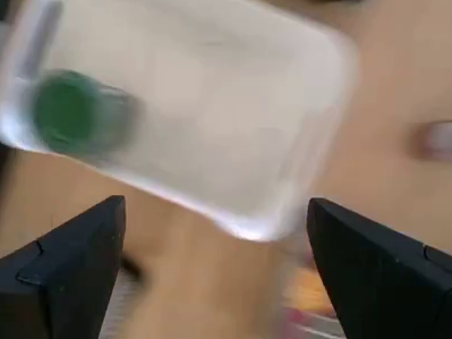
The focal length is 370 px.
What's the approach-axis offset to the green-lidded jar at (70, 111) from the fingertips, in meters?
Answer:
0.090 m
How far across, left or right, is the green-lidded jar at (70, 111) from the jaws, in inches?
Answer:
2.7 in left
